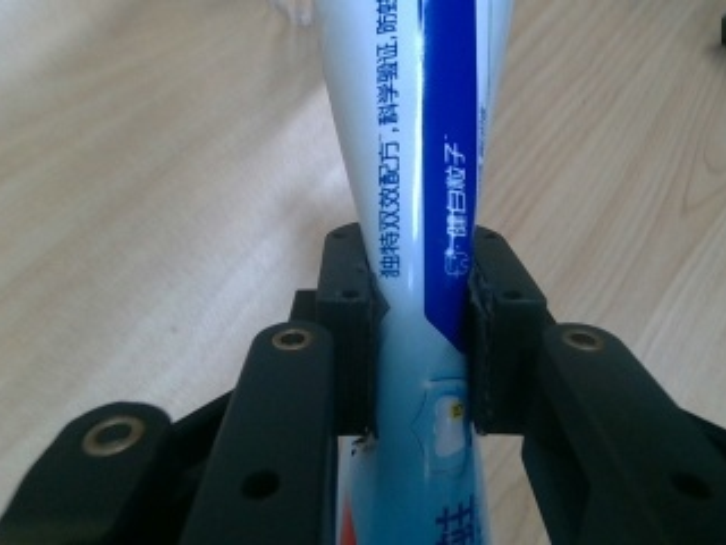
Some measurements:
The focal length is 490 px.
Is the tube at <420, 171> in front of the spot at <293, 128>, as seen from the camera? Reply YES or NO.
YES
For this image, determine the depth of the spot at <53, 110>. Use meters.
0.189 meters
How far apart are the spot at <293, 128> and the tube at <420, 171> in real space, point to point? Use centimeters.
12.9 centimeters
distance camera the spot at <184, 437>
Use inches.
2.7 inches
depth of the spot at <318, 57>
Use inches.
8.4 inches
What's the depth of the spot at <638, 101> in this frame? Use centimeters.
23.2 centimeters
